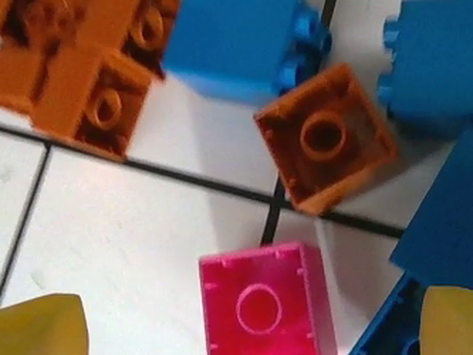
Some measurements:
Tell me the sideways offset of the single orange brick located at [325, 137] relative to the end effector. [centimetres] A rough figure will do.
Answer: I need to move sideways to line up with the single orange brick located at [325, 137], and the move is 2 cm right.
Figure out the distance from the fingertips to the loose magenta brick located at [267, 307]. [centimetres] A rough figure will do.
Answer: From the fingertips, the distance to the loose magenta brick located at [267, 307] comes to 6 cm.
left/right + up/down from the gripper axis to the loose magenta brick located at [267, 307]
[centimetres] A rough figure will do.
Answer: In the end effector's frame, pointing the fingers straight at the loose magenta brick located at [267, 307] calls for a shift of 1 cm right and 4 cm down.
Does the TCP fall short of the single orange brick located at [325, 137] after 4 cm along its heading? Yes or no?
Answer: Yes
